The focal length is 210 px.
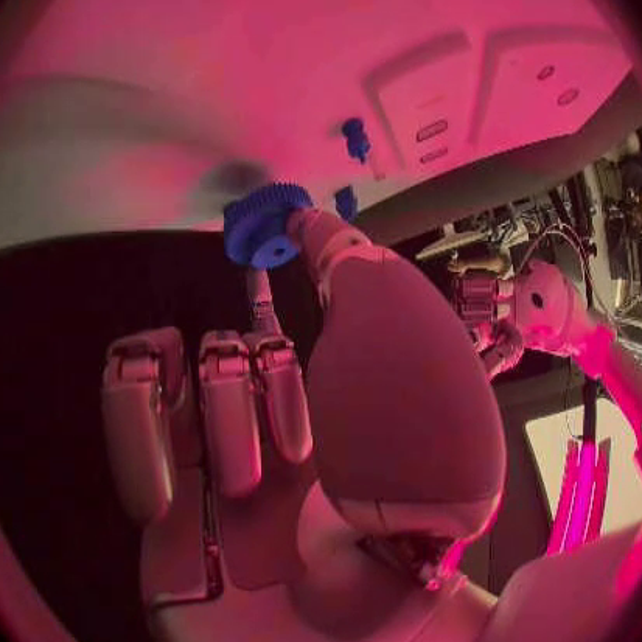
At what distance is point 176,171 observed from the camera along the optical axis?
3.32 inches

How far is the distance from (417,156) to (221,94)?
0.142 metres

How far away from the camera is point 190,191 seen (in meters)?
0.107

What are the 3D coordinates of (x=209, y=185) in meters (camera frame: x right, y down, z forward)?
(-0.071, -0.069, 0.111)

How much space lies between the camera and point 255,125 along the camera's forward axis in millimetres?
82

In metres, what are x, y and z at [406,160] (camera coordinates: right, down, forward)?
(0.068, -0.101, 0.140)

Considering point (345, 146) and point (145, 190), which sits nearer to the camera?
point (145, 190)

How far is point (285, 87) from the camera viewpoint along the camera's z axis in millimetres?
67

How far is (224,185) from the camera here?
0.390ft

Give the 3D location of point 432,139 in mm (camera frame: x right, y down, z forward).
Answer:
(80, -103, 115)

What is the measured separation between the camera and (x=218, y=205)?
0.138m

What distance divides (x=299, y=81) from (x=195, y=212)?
0.109m

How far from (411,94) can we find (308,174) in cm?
8.9

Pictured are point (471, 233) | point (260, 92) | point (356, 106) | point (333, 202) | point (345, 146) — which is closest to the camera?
point (260, 92)

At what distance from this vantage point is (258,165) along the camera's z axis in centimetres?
11.4

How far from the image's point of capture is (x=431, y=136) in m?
0.112

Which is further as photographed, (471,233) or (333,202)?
(471,233)

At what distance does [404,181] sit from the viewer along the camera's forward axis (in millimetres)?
199

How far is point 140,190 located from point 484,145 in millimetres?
266

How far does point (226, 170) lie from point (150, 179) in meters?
0.045

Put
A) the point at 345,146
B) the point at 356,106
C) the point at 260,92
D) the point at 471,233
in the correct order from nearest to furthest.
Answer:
the point at 260,92, the point at 356,106, the point at 345,146, the point at 471,233

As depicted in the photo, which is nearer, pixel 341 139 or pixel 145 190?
pixel 145 190

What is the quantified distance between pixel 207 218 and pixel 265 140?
3.21 inches
